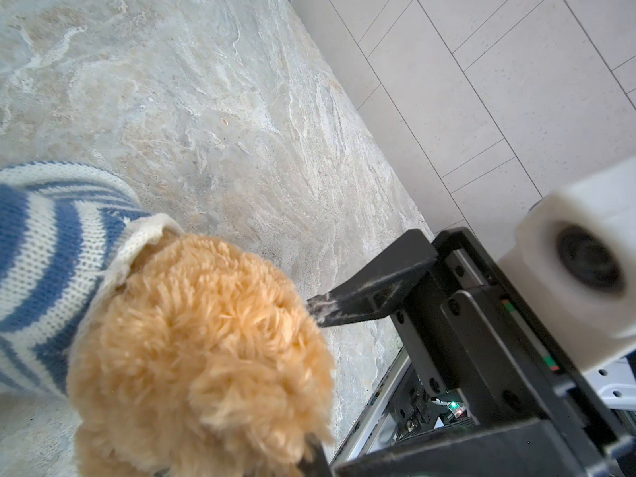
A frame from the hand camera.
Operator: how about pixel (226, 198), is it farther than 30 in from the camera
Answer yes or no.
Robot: no
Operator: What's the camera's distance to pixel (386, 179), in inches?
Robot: 22.8 in
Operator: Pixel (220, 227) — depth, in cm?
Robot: 30.8 cm
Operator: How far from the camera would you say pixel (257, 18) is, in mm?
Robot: 519 mm
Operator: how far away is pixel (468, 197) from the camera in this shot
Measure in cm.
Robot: 61.3 cm
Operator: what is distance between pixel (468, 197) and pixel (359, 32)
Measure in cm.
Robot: 41.0 cm
